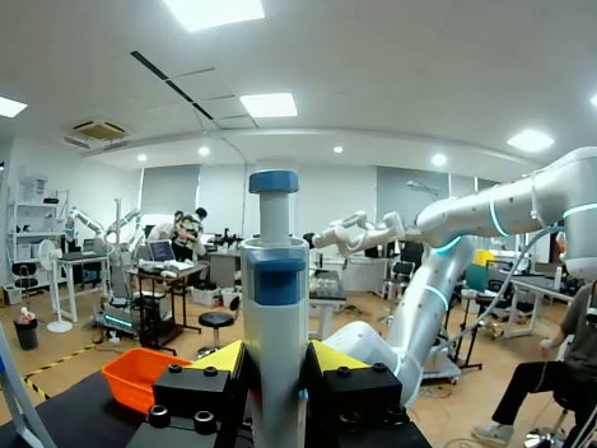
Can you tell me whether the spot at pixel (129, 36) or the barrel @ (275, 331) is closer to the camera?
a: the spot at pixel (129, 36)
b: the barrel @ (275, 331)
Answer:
b
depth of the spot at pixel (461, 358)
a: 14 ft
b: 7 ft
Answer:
b
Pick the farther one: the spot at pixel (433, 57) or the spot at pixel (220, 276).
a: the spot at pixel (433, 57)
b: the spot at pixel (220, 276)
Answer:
b
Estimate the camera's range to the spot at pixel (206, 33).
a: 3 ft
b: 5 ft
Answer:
b
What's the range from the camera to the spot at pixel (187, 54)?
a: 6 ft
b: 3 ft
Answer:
a
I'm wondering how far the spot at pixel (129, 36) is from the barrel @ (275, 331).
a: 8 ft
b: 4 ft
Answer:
a
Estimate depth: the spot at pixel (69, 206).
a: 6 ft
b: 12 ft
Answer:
b
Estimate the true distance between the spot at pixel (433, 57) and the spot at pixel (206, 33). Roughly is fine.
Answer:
6 ft
